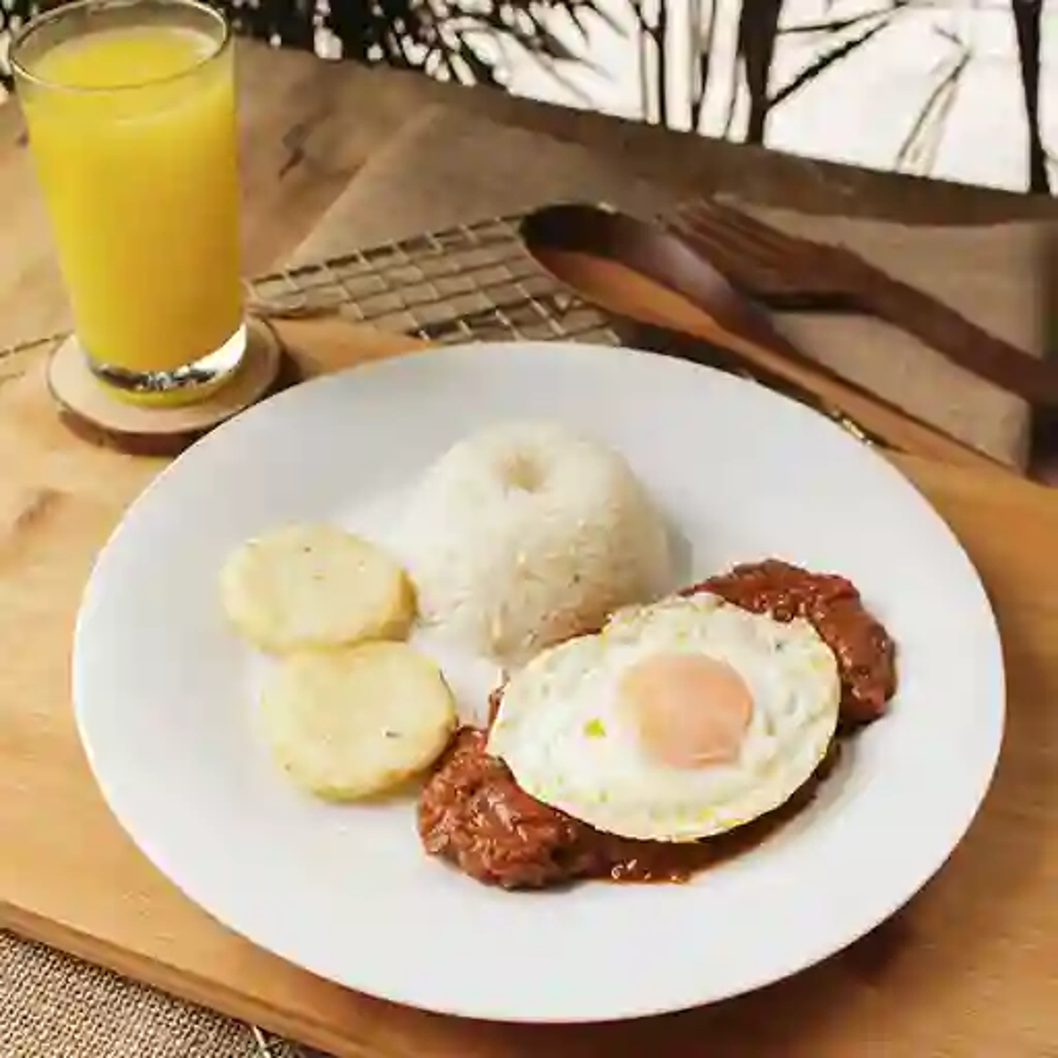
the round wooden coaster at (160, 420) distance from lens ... 91.2 cm
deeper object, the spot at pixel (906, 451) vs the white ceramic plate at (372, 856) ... the spot at pixel (906, 451)
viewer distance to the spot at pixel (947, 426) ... 93.3 cm
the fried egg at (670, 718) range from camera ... 75.3 cm
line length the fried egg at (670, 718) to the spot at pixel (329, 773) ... 10.2 cm
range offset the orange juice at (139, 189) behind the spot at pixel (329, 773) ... 12.7 cm
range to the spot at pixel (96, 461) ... 89.9 cm
